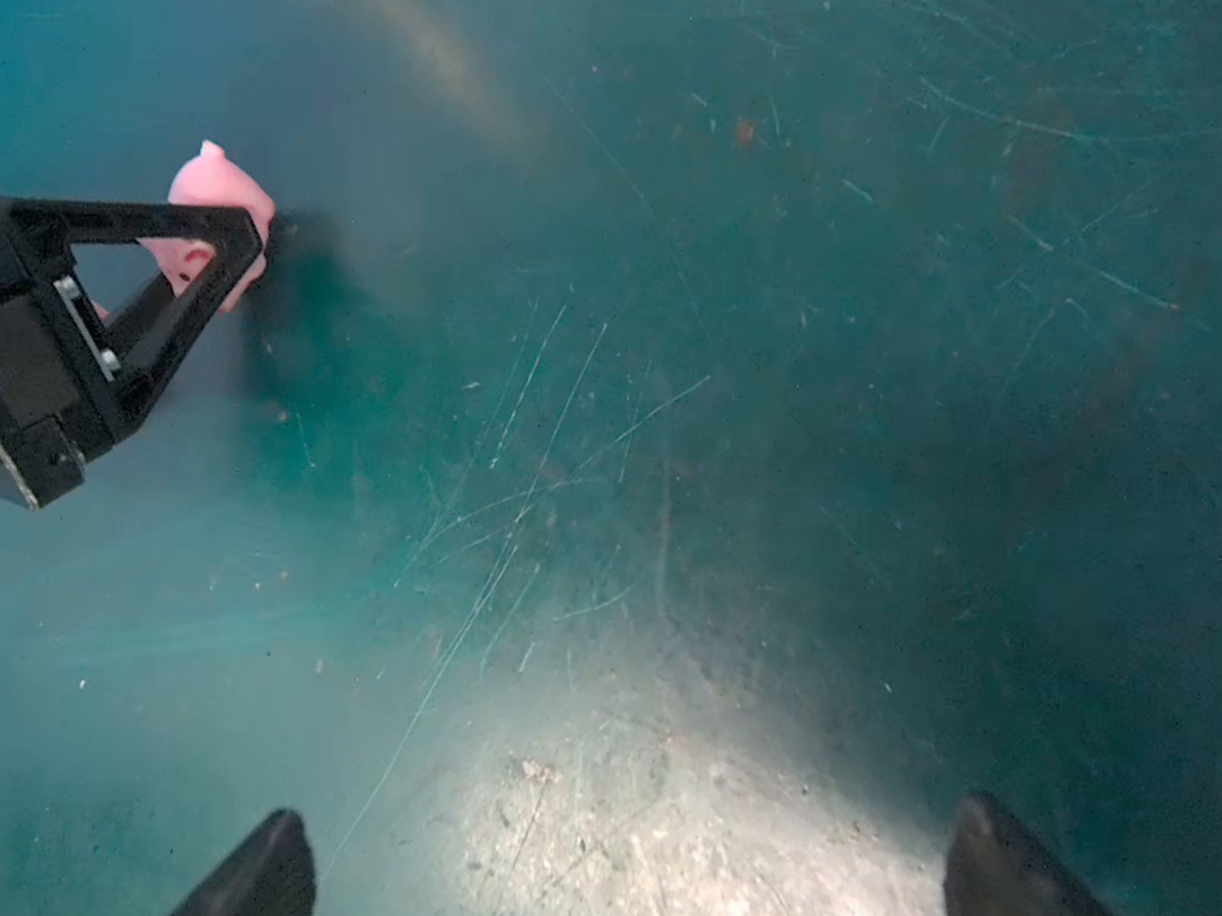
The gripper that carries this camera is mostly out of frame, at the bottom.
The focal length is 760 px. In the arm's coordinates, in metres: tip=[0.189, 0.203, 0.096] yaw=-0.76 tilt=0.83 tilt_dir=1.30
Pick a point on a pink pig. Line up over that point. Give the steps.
Pink pig: at (208, 181)
Spot straight below the gripper: (774, 744)
Offset right in the image ≈ -0.171 m
Offset up in the image ≈ 0.156 m
Image right, in the arm's axes = (cos(yaw), sin(yaw)) = (cos(-0.76), sin(-0.76)) = (0.725, -0.689)
Image up, in the arm's axes = (-sin(yaw), cos(yaw)) = (0.689, 0.725)
Move = offset right × image right + offset up × image up = -0.171 × (0.725, -0.689) + 0.156 × (0.689, 0.725) = (-0.016, 0.231) m
Target = tip + move = (0.189, 0.203) + (-0.016, 0.231) = (0.173, 0.434) m
Distance to move = √((-0.016)² + 0.231²) = 0.232 m
Lined up to begin with (within 0.02 m)? 0.232 ≥ 0.02, so no
